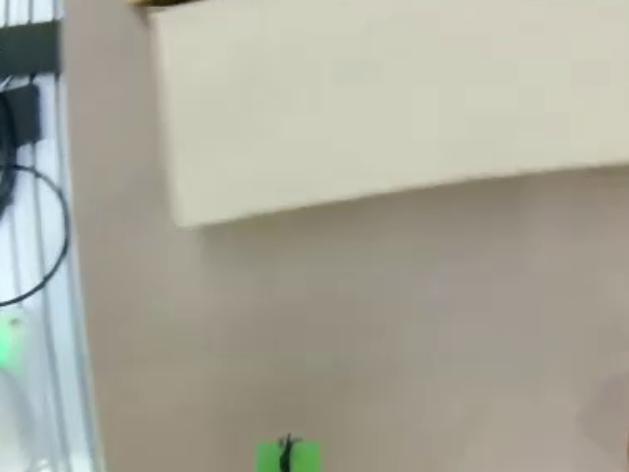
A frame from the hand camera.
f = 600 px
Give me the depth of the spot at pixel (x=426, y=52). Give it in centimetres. 31.0 cm
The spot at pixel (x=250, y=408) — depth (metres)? 0.396 m
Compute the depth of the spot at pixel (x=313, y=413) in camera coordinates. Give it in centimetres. 39.6 cm
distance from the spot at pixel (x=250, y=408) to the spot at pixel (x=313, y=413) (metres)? 0.044 m
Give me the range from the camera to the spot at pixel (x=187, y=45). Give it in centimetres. 31.2 cm
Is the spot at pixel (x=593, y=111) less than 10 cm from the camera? no
